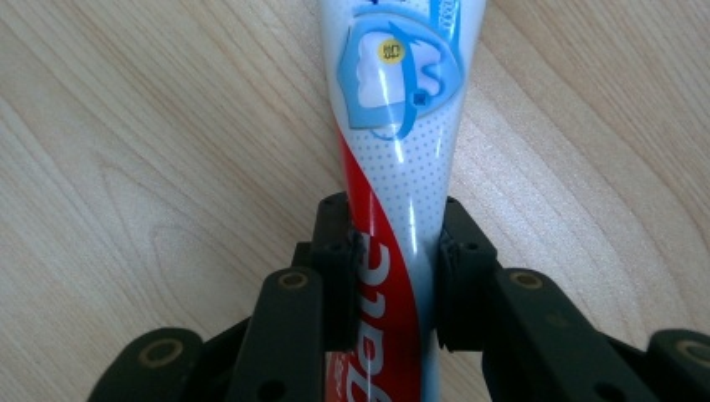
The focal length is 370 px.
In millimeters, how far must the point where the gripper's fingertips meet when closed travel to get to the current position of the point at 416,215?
34

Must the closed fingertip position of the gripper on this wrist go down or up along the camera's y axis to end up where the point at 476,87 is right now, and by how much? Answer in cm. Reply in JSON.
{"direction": "up", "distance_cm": 4.3}

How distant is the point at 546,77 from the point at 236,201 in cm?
11.0

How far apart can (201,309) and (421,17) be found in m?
0.113

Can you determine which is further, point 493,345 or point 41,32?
point 41,32

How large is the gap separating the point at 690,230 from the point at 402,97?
0.373 ft

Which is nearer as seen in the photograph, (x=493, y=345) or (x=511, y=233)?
(x=493, y=345)

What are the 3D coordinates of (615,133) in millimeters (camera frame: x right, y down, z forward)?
(85, -22, 118)

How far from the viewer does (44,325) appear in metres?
0.128

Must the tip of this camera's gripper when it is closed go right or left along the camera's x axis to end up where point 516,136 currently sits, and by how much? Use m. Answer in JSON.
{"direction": "right", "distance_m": 0.044}

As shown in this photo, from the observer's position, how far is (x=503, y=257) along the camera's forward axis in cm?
12.2

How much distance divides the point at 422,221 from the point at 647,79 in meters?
0.098

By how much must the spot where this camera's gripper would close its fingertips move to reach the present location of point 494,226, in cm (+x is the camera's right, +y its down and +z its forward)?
(3.8, 0.2, 0.9)

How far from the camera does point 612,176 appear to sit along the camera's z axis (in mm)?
119

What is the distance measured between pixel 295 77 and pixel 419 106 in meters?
0.059

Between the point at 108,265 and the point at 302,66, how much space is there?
0.096 metres

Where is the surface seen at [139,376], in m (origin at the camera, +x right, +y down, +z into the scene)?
(-0.031, 0.025, 0.051)

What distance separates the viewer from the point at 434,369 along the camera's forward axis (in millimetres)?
84

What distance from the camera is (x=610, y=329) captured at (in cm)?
12.2

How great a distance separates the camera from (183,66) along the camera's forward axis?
0.398 feet

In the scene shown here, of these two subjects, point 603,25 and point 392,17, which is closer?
point 392,17

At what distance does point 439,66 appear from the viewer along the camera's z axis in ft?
0.250

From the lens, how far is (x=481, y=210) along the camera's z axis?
0.121 meters

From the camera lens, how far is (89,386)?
0.129 m

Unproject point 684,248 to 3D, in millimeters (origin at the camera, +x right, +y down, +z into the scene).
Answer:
(109, 16, 120)
